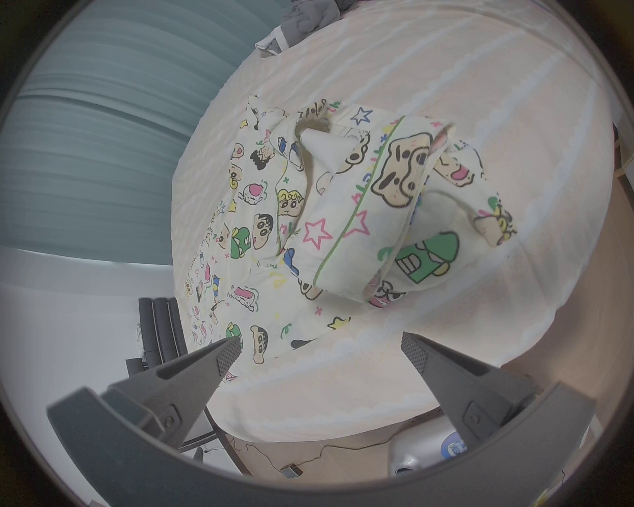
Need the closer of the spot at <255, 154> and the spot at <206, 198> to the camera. Looks like the spot at <255, 154>.
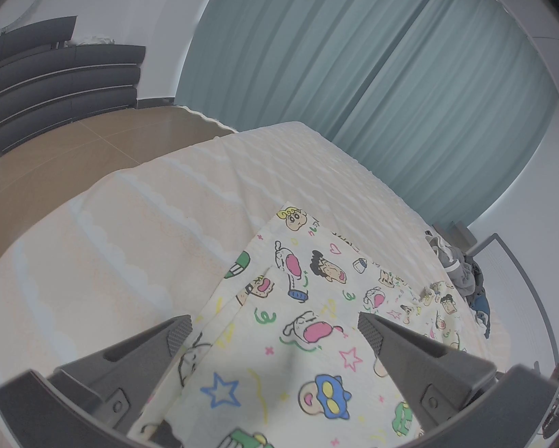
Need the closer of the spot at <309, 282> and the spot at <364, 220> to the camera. Looks like the spot at <309, 282>.
